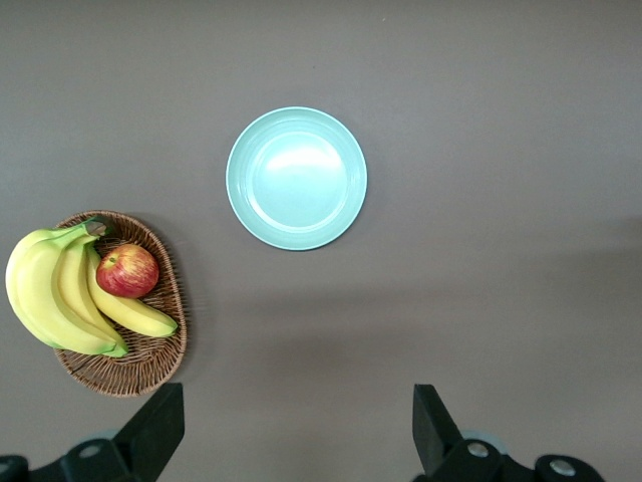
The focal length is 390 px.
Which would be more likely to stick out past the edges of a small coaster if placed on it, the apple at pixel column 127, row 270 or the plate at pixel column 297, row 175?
the plate
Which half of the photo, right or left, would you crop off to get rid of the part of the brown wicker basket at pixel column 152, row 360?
left
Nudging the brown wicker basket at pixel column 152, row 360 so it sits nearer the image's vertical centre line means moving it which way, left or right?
right
